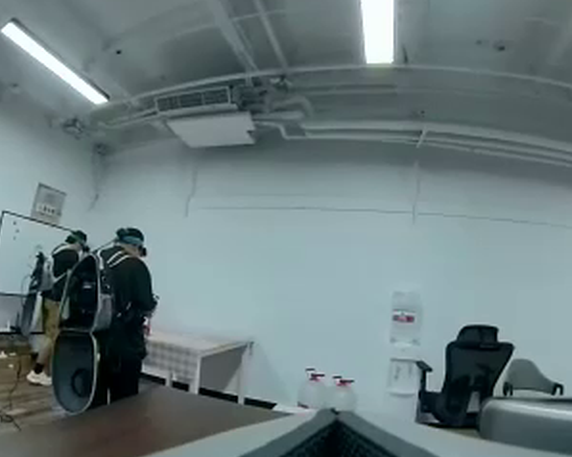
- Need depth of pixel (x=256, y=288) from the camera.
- 3.27 m
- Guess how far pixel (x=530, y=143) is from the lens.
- 2.17 m
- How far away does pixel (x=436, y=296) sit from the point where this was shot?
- 2.63 m
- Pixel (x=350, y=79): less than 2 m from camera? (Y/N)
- N
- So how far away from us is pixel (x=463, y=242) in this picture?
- 2.68 m
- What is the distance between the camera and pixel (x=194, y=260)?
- 3.62 m
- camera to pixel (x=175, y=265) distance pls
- 3.69 m
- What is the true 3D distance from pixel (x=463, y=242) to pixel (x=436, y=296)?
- 0.65 m
